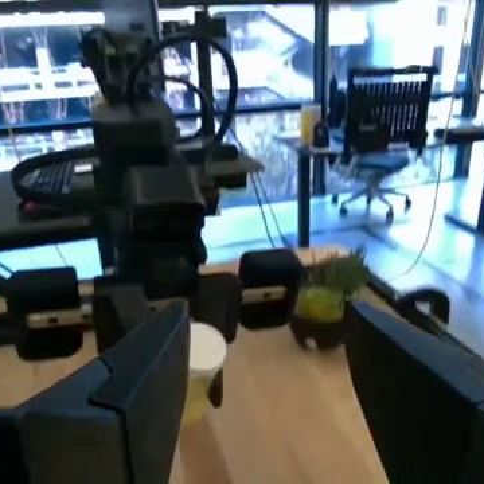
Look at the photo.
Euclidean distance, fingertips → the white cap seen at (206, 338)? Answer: 4.8 inches
